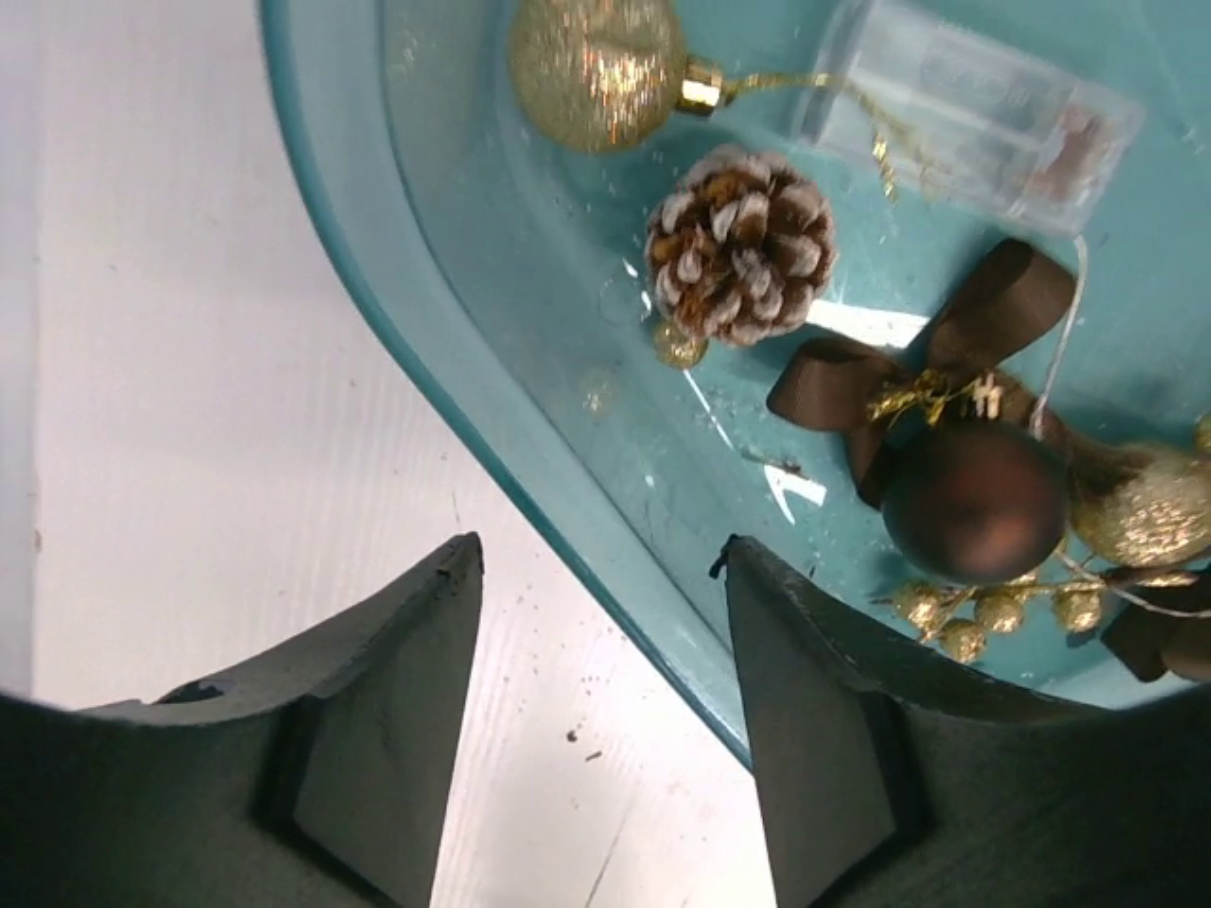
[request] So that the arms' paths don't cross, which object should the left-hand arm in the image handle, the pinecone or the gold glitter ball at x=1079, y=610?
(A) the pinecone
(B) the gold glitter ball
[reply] (A) the pinecone
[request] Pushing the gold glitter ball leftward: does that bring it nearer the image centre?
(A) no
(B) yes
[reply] (B) yes
